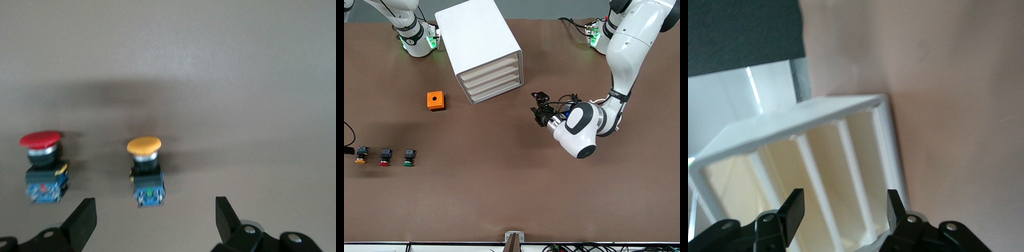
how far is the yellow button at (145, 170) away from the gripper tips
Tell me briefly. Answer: Roughly 0.078 m.
